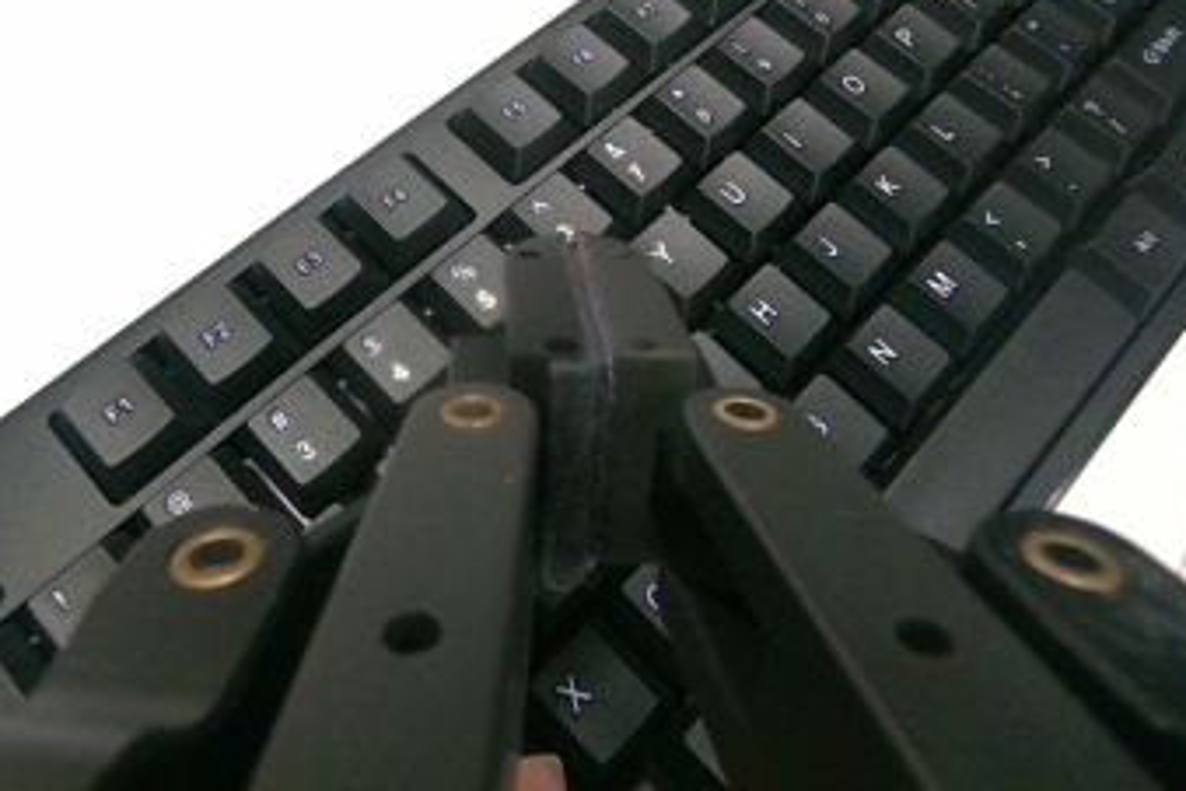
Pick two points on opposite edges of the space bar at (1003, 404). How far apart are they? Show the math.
Actual span ≈ 1.4 cm
Endpoints: (977, 383), (1047, 440)
Span in the image = √((1047 - 977)² + (440 - 383)²) = 90 px
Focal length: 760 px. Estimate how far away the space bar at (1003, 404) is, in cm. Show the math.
Distance from the camera = focal length · actual span / span in the image = 760 · 1.4 / 90 = 11.8 cm
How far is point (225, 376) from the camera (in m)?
0.118
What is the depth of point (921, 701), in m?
0.048
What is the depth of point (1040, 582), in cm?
5.9
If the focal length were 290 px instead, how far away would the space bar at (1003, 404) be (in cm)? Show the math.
Distance from the camera = focal length · actual span / span in the image = 290 · 1.4 / 90 = 4.5 cm
